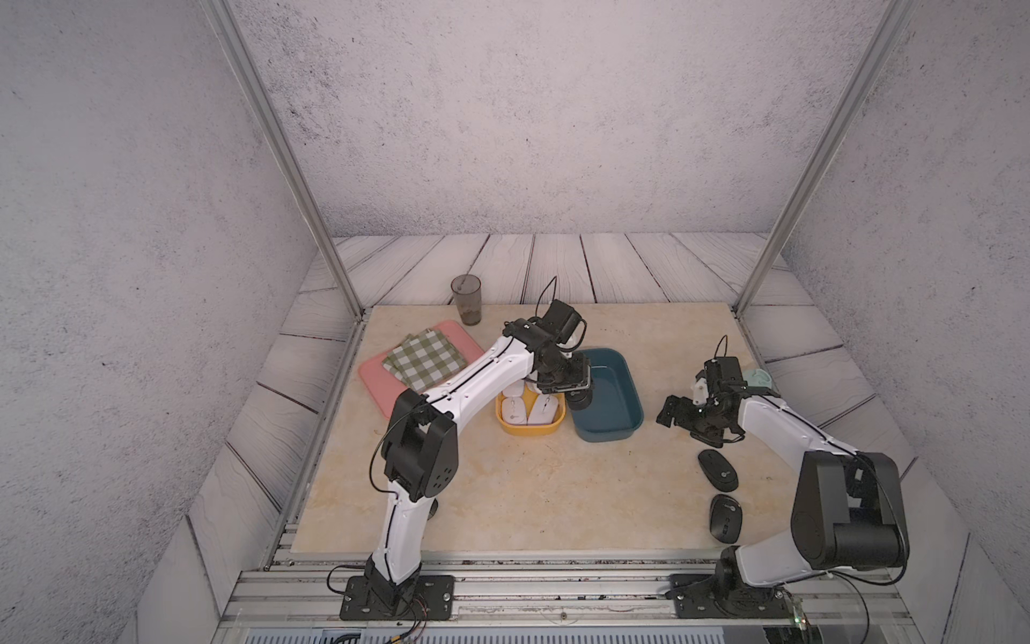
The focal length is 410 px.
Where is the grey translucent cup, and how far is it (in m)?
(467, 288), 1.180 m
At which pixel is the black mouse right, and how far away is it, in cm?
(725, 512), 82.4 cm
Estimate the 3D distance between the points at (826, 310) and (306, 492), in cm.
124.5
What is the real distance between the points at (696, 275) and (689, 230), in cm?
16.9
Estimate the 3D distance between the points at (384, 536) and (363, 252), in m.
0.781
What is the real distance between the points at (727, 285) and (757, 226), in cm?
20.7
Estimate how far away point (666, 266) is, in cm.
117.3
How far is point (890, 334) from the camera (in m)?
0.762
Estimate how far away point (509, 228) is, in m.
1.076
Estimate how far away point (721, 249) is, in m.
1.119
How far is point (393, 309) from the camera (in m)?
1.261
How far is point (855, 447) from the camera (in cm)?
85.0
